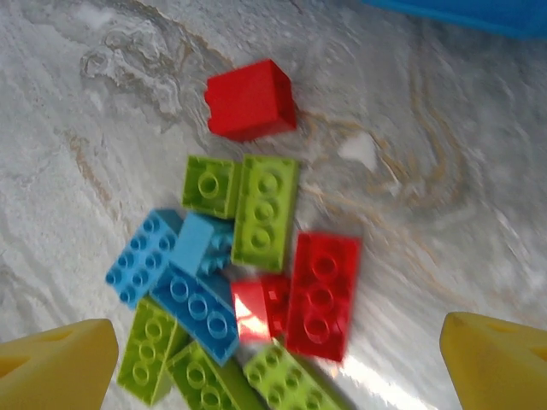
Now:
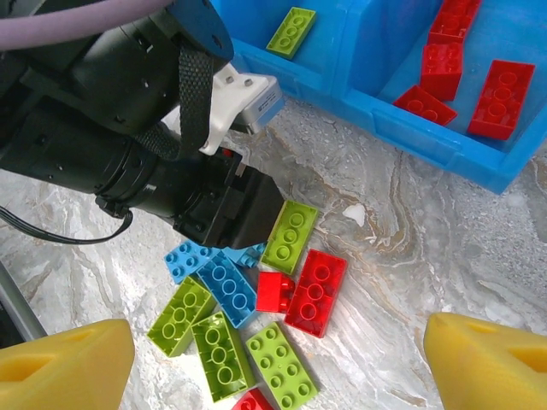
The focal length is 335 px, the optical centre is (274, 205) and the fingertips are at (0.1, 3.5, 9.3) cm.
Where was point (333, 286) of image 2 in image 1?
[347, 281]
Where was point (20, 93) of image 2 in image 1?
out of view
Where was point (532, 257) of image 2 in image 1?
out of view
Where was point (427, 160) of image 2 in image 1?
[478, 24]
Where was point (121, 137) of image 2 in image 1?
out of view
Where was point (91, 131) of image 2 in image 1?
out of view
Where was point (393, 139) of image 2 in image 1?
[405, 2]
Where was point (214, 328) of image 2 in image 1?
[194, 366]
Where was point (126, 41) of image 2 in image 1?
out of view
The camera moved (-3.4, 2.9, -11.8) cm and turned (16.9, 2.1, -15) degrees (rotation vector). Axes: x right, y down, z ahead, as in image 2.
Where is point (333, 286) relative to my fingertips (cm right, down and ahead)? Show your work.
In image 1: (347, 281)
Lens distortion: small
With the camera's turn undone = (347, 281) rotated by (-16.9, -2.1, 15) degrees = (304, 412)
Parallax in y = 412 − 286 = 126 px
Pixels from centre = 412 − 205 = 207 px
Depth = (focal length × move down − pixels from centre × move ahead) / parallax = (335 × 2.9 − 207 × (-11.8)) / 126 = (971.5 − (-2442.6)) / 126 = 3414.1 / 126 = 27.1 cm
Right of the camera = (x − centre x) × depth / focal length = (333 − 274) × 27.1 / 335 = 4.8 cm
Down from the camera = (y − centre y) × depth / focal length = (286 − 205) × 27.1 / 335 = 6.6 cm
Offset = (right, down, depth) − fingertips = (4.8, 6.6, 27.1) − (0.1, 3.5, 9.3) = (4.7, 3.1, 17.8) cm
Is that point where the fingertips would close? no
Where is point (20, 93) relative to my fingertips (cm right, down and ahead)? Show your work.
In image 1: out of view, so can't triangulate
Estimated depth ≈ 13.2 cm
Right of the camera = (x − centre x) × depth / focal length = (20 − 274) × 13.2 / 335 = -10.0 cm
Down from the camera = (y − centre y) × depth / focal length = (93 − 205) × 13.2 / 335 = -4.4 cm
Offset = (right, down, depth) − fingertips = (-10.0, -4.4, 13.2) − (0.1, 3.5, 9.3) = (-10.1, -7.9, 3.9) cm
Is that point where the fingertips would close? no
